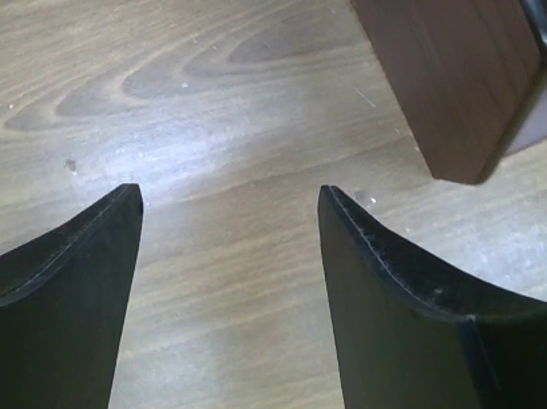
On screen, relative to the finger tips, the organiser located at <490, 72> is higher.
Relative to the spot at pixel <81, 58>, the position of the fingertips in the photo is lower.
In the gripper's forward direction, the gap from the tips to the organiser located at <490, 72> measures 4.3 cm.
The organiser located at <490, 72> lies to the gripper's right.
